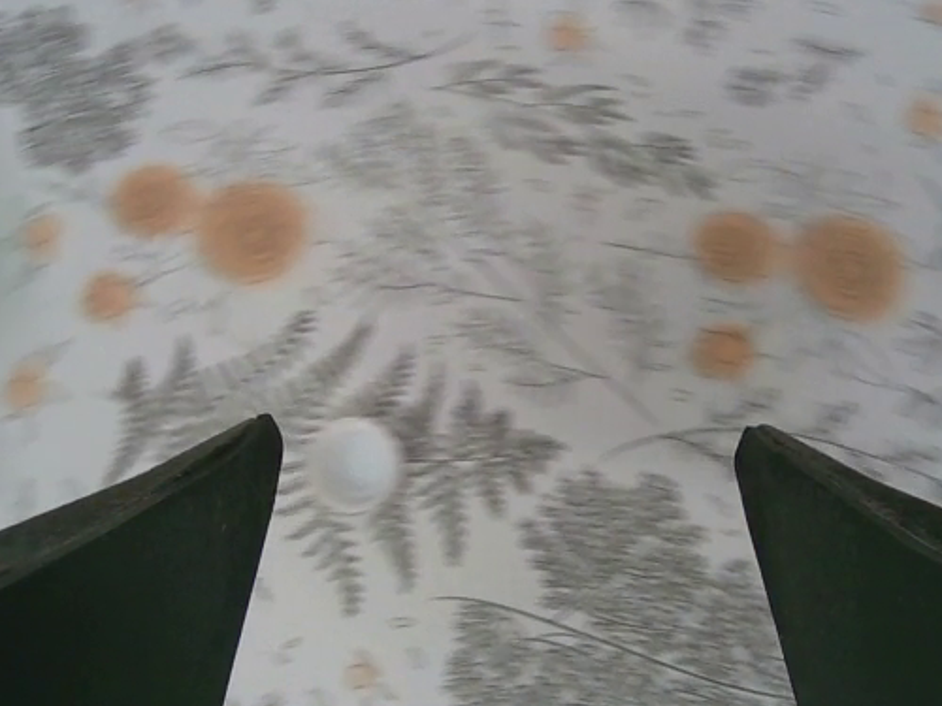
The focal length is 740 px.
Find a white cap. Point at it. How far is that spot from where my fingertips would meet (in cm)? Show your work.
Where the fingertips would meet: pixel (507, 438), depth: about 14.9 cm
White cap: pixel (357, 465), depth: about 25.3 cm
Forward = object depth - fingertip depth = 25.3 - 14.9 = 10.4 cm
Right of the fingertips: about -5.2 cm
Down from the fingertips: about 2.3 cm
Total distance = sqrt(forward^2 + right^2 + down^2) = sqrt(10.4^2 + (-5.2)^2 + 2.3^2) = 11.9 cm
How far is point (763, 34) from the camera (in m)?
0.283
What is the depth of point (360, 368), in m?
0.260
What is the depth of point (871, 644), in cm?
9.4
